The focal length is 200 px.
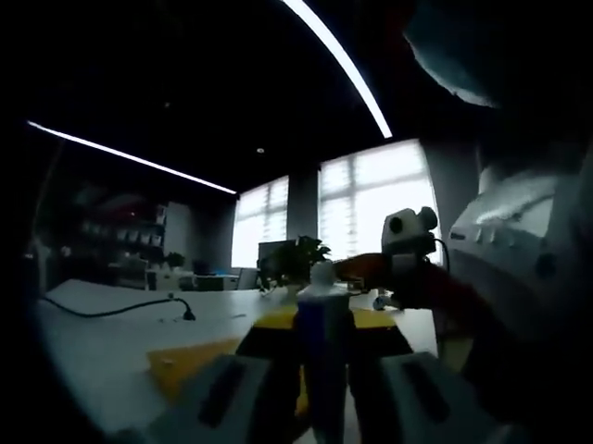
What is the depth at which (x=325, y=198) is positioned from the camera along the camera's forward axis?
3.384 m

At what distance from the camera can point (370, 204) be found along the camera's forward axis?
2890 millimetres

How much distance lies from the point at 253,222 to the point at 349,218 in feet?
7.665

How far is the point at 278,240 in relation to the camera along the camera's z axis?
11.362 feet

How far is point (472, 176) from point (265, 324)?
2969 mm

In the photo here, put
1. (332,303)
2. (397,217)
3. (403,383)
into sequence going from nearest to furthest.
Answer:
(403,383)
(332,303)
(397,217)

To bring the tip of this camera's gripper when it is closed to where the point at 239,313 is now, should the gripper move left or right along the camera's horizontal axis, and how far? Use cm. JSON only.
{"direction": "left", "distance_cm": 27.5}

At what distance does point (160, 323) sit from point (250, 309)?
0.405m

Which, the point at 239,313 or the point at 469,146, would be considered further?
the point at 469,146

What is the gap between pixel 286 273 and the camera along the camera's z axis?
1.084 metres

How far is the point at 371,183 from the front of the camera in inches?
116.00

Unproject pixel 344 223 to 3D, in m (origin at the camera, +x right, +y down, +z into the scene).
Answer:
(0.453, -0.069, 3.085)

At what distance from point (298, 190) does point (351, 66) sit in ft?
8.396

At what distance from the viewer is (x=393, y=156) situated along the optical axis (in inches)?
110.02

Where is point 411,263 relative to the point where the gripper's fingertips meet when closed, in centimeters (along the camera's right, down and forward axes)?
(13.0, -0.3, 10.9)

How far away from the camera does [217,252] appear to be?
471.9 centimetres

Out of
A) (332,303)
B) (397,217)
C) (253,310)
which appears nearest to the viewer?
(332,303)

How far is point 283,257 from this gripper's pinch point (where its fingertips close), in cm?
103.4

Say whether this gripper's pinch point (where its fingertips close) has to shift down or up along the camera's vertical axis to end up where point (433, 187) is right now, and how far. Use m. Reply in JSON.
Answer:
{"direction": "up", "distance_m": 0.615}

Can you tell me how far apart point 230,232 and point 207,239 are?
0.872 m

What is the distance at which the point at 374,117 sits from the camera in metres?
2.089

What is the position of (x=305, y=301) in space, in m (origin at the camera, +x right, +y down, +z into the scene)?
(-0.005, 0.037, 0.093)

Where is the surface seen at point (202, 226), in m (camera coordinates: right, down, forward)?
(-3.172, -0.043, 4.798)

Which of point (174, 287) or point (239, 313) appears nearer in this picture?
point (239, 313)

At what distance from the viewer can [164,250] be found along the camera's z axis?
12.630 ft

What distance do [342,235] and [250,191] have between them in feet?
9.189

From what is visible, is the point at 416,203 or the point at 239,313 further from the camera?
the point at 416,203
